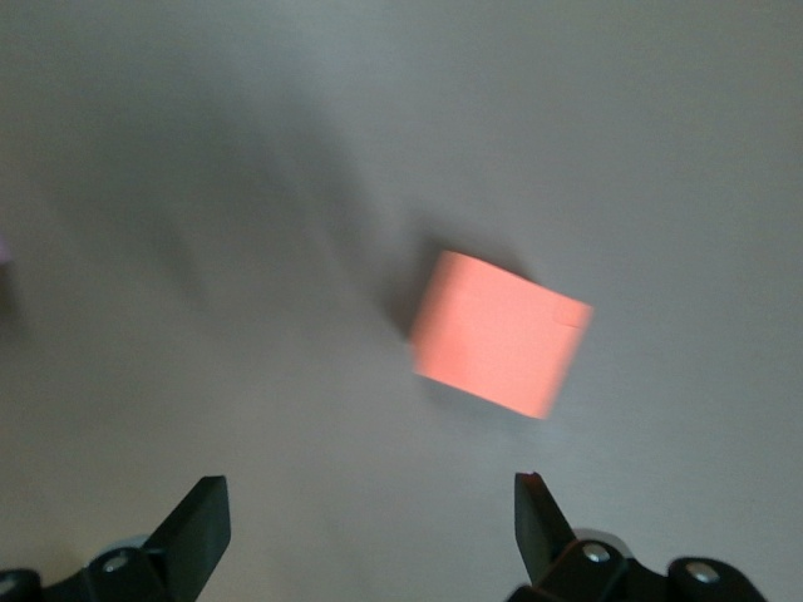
What's the move from fingertips to the orange block, per gripper axis? Right: 5.5cm / up: 3.6cm / forward: 6.7cm.
